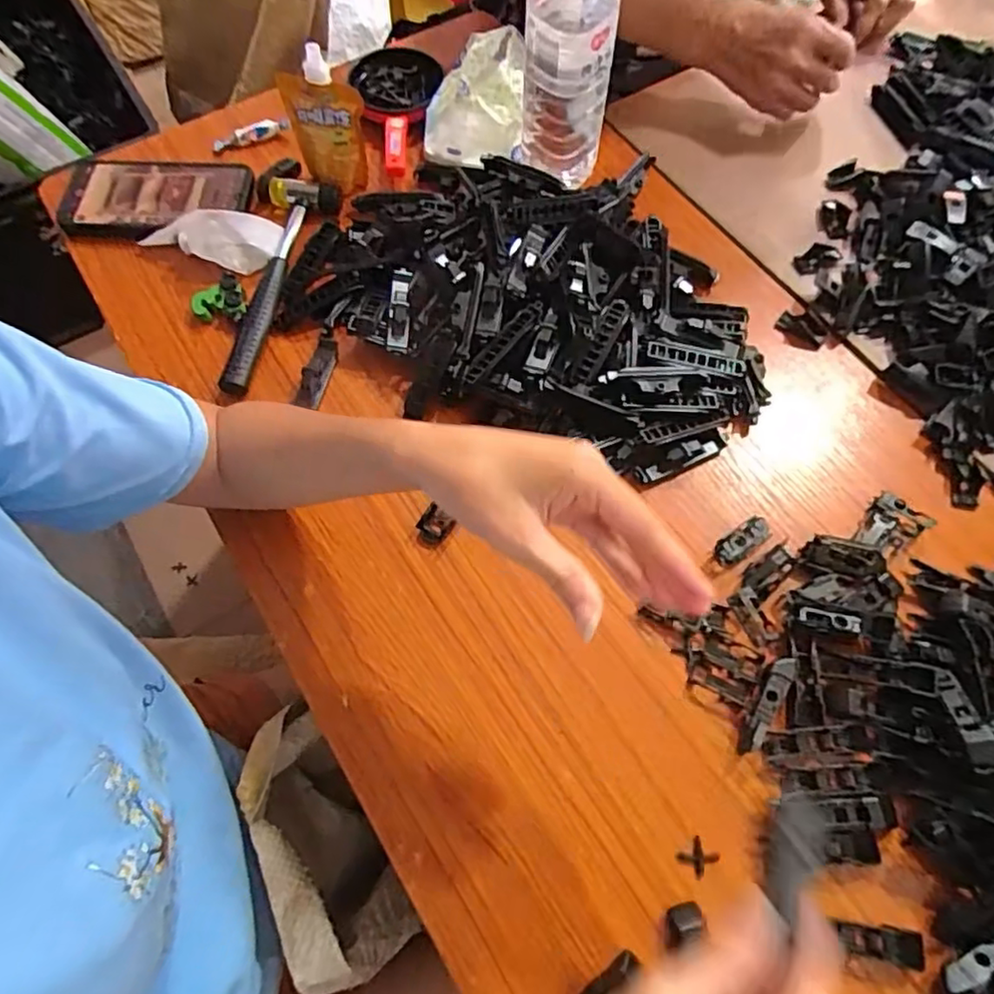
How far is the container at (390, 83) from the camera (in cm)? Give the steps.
Endpoints: (348, 79), (443, 79)
Real size ≈ 9.4 cm
Size in pixels = 443 − 348 = 95 px
Focal length ≈ 640 px
Depth = focal length × real size ÷ size in pixels = 640 × 9.4 ÷ 95 = 63.3 cm
